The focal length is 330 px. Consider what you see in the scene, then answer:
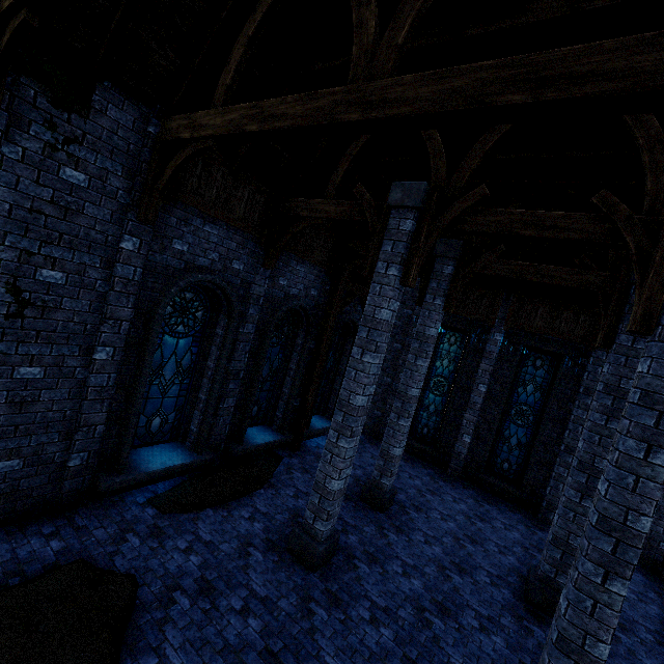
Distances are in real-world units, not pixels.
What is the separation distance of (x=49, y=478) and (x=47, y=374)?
1.89 metres

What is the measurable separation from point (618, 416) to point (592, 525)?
3.30m

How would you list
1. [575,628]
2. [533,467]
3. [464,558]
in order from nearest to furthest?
[575,628] → [464,558] → [533,467]

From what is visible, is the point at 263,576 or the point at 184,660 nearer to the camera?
the point at 184,660

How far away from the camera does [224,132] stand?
4531 millimetres

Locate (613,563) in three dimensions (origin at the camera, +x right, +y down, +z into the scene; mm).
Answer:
(3417, 2813, 4027)

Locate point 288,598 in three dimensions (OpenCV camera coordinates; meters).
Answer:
(-0.70, 4.35, 5.43)

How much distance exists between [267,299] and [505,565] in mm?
8698

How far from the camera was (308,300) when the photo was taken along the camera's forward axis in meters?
10.0

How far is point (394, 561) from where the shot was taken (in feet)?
22.9

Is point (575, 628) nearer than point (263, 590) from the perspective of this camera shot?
Yes

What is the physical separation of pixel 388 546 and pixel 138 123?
9468 millimetres

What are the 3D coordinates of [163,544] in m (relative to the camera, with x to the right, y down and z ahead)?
(-2.94, 3.70, 5.80)

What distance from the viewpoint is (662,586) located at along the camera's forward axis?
29.3ft

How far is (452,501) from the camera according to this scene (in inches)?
411

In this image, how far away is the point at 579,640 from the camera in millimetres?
4105

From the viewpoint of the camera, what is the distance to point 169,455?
738cm

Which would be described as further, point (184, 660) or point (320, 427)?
point (320, 427)

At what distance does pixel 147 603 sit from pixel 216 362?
4359 mm

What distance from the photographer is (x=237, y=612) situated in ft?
16.2

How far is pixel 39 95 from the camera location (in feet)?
14.3

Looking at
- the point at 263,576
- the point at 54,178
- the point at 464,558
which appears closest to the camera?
the point at 54,178

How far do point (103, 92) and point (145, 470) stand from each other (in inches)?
259
